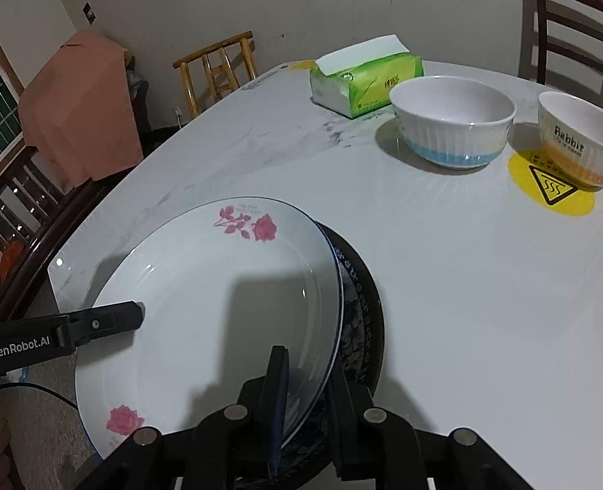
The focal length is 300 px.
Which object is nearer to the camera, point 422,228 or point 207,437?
point 207,437

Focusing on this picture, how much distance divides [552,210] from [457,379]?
6.65 inches

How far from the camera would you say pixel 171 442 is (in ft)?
0.206

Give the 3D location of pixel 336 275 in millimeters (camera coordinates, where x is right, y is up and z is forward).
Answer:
(16, -13, 130)

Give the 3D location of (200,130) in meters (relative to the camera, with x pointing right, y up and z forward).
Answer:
(-0.177, 0.207, 0.481)

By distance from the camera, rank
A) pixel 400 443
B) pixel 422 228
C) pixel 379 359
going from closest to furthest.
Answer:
pixel 400 443
pixel 379 359
pixel 422 228

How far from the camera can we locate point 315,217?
244 millimetres

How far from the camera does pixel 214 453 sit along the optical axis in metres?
0.056

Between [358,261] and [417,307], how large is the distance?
47mm

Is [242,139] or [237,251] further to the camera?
[242,139]

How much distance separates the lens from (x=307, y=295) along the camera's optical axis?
0.482 feet

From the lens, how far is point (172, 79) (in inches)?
65.40

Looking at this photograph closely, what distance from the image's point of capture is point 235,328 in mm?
157

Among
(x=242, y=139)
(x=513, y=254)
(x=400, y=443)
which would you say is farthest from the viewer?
(x=242, y=139)

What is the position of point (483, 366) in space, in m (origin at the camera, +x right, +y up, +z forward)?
(0.101, -0.064, 0.131)

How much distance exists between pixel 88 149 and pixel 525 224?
2.211 metres

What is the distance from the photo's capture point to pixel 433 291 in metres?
0.171

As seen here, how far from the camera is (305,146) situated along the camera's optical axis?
0.327m

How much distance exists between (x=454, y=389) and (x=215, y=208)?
183 millimetres

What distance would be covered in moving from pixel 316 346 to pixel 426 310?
3.19 inches

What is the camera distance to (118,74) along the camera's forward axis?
147.9 cm

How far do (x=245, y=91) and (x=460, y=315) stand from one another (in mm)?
593

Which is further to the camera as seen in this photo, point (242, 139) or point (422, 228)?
point (242, 139)
